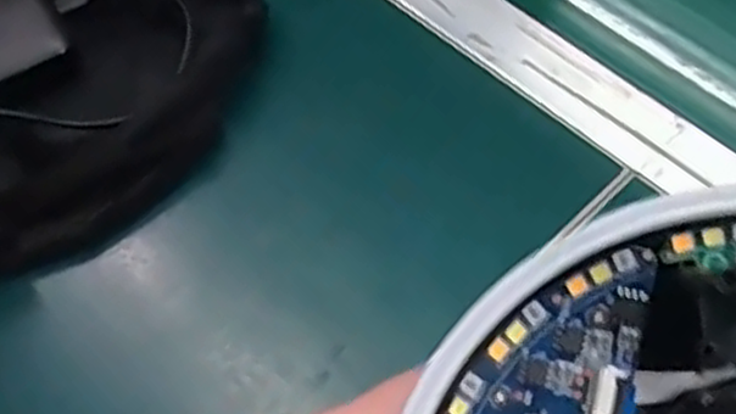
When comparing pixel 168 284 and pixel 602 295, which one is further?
pixel 168 284

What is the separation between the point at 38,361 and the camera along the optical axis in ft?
1.138

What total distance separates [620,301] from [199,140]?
0.250m

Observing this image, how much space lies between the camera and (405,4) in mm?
442

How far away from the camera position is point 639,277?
161 mm

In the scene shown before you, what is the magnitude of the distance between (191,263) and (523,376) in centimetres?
22.5

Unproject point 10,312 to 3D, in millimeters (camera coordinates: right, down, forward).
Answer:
(-148, 44, 351)

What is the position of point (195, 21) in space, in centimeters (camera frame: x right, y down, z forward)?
(-8.0, -8.6, 39.5)

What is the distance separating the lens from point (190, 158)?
374 mm

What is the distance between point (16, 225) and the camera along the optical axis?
349 millimetres

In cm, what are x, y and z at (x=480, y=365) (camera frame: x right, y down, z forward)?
(2.1, 2.9, 16.3)

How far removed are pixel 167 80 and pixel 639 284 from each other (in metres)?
0.269

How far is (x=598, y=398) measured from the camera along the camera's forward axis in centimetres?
15.9

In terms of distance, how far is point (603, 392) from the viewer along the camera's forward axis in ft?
0.523

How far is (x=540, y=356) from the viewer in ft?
0.533

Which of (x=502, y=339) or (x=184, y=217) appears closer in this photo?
(x=502, y=339)

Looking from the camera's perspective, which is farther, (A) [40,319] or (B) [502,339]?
(A) [40,319]

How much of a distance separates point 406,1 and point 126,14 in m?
0.141

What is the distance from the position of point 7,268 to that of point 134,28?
126 millimetres

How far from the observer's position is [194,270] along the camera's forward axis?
14.29 inches

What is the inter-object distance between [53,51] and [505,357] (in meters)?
0.296
